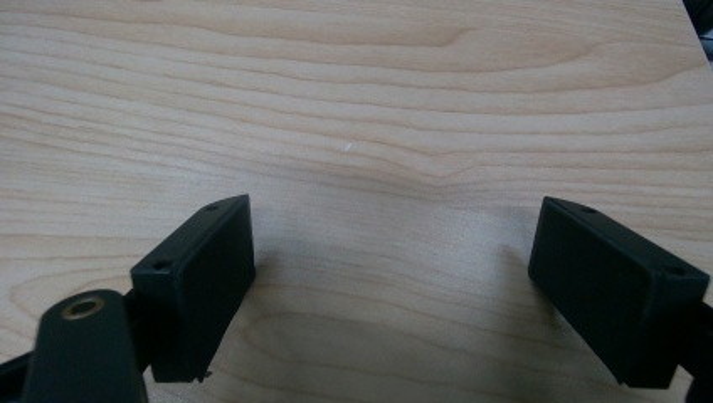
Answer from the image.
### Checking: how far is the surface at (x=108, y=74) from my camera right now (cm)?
That's 14.0 cm.

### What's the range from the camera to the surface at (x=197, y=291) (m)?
I'd say 0.066 m.

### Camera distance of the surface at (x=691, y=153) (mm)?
I'd say 123 mm.

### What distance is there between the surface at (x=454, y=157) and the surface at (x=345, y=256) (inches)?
I get 2.0 in.

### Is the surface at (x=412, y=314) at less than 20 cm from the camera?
Yes

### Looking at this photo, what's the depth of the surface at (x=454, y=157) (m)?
Maybe 0.124 m.

